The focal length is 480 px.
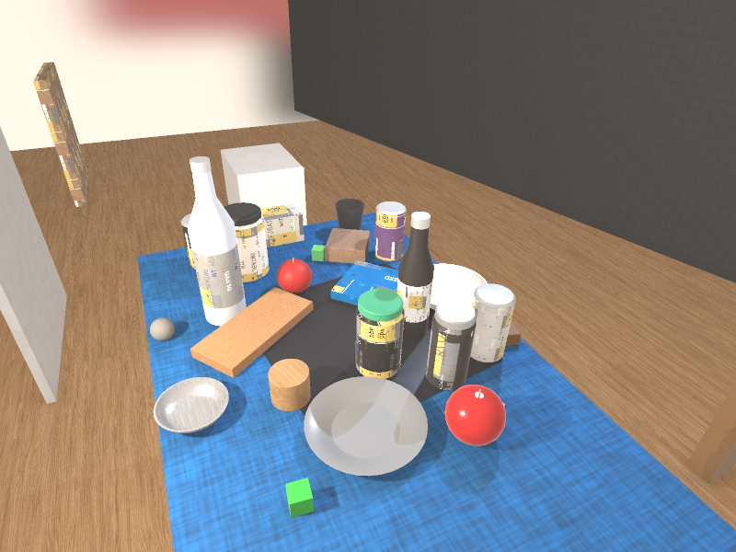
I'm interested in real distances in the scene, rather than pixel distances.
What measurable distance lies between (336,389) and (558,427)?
0.332 metres

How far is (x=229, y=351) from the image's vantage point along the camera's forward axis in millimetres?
788

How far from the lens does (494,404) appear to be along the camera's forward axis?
63.8 centimetres

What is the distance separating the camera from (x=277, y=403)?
2.322ft

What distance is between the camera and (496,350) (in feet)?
2.591

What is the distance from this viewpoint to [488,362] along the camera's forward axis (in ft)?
2.651

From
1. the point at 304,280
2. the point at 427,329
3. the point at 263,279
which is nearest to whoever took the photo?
the point at 427,329

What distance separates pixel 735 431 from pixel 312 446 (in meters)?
1.523

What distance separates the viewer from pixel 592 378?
203.4 cm

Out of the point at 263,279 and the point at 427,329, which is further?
the point at 263,279

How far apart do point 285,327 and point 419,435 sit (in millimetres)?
321

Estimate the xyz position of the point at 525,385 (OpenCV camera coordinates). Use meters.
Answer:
(0.253, 0.176, 0.766)

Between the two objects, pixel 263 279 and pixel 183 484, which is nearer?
pixel 183 484

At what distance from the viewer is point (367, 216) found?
127.5cm

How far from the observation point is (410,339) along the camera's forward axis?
853 mm

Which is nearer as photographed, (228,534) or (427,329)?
(228,534)

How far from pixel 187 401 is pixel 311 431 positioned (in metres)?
0.204

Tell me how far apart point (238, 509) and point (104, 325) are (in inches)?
79.00

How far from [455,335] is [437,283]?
0.316 metres

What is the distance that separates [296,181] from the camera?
1.964m

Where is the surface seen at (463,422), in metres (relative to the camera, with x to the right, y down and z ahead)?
(0.126, 0.194, 0.631)

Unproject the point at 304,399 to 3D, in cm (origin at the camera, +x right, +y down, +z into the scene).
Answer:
(-9.5, 18.5, 71.2)

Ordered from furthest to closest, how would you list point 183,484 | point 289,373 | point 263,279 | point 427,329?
1. point 263,279
2. point 427,329
3. point 289,373
4. point 183,484
